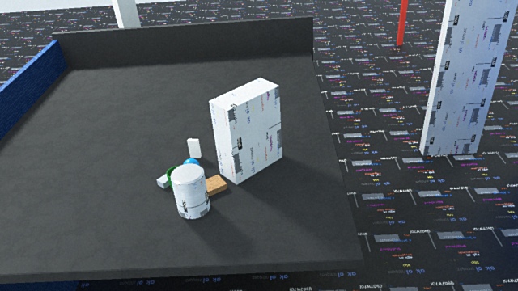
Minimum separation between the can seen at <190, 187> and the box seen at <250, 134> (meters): 0.088
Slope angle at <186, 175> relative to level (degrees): 0
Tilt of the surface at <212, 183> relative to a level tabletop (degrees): 0
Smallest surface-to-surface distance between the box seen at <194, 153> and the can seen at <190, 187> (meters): 0.167
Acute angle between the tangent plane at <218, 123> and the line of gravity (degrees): 0
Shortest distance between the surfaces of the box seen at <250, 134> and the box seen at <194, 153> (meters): 0.095
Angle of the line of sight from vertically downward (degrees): 56
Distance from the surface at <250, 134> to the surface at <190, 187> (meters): 0.203
